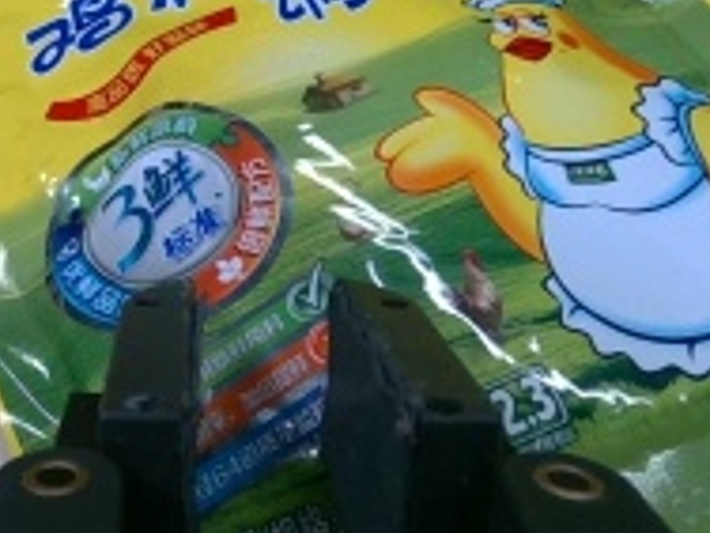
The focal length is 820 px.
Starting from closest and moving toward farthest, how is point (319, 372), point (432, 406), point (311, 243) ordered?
point (432, 406) < point (319, 372) < point (311, 243)

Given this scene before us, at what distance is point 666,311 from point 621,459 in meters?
0.023

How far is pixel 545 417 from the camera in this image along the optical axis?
114 mm

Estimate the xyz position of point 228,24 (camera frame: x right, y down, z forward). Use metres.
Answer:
(-0.023, -0.044, 0.148)

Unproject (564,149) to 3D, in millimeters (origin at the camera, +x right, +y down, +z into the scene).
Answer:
(31, -18, 137)

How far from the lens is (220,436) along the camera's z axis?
92 mm

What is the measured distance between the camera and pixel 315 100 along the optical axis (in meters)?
0.138

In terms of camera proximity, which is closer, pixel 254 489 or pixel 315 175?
pixel 254 489

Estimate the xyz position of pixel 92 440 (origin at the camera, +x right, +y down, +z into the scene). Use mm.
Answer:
(-25, 17, 76)

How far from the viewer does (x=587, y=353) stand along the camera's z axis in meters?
0.119

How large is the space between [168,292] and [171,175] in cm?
4.4

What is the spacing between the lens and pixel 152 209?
5.02 inches

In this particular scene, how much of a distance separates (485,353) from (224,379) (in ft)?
0.124

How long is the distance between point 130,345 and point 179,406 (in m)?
0.012

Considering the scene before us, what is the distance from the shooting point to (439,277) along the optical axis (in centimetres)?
12.2

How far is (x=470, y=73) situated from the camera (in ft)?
0.473

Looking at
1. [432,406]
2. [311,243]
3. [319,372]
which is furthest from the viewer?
[311,243]

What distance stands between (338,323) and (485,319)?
0.112 feet

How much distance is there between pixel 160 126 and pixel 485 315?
0.061 meters

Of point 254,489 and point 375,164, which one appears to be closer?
point 254,489

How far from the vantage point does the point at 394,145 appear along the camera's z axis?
0.439ft

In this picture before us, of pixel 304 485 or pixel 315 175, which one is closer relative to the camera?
pixel 304 485

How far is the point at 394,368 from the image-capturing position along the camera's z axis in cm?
7.6
